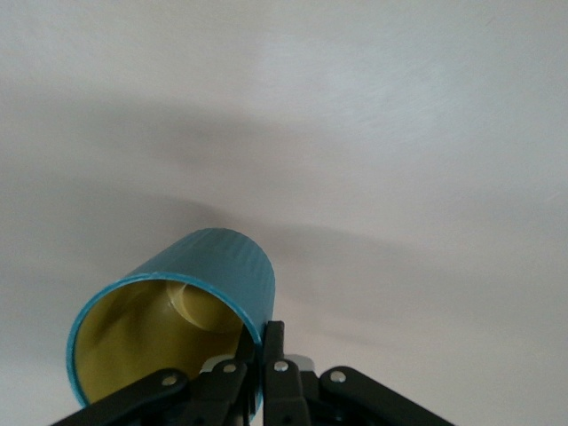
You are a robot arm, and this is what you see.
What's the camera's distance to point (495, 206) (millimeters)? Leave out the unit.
291

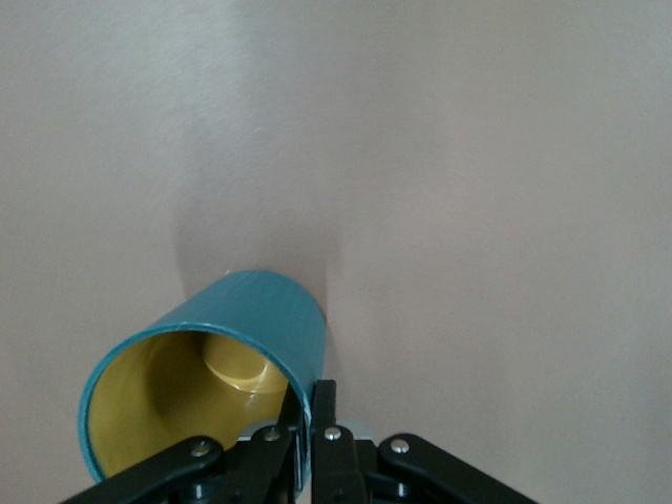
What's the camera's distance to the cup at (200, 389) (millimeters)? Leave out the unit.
205

